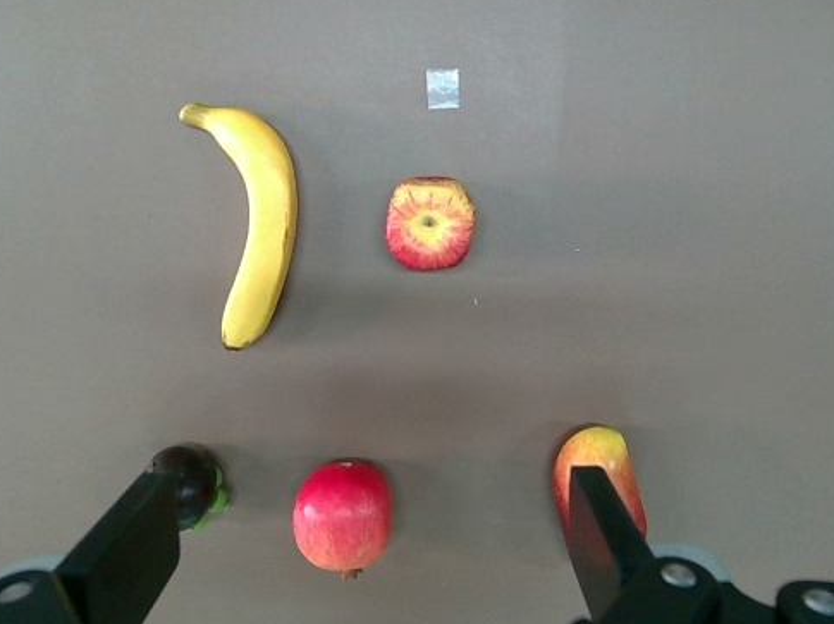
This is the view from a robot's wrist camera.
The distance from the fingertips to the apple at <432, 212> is 30.7 cm.
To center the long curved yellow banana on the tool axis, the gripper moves 11.9 cm to the left and 10.5 cm up.
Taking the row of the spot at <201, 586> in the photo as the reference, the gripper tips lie above it.
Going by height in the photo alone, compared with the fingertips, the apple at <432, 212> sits higher.
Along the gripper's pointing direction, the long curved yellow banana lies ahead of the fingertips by 33.6 cm.
